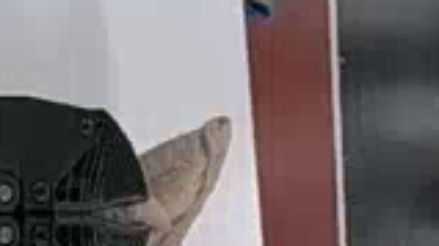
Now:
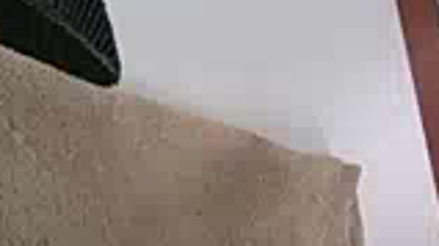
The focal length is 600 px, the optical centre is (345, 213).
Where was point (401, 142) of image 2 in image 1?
out of view
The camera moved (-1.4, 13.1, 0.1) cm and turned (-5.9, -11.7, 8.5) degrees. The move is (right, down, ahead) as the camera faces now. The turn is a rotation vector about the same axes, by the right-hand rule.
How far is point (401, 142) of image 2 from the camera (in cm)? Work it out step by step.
Match in image 1: out of view, so can't triangulate
Depth ≈ 50.7 cm
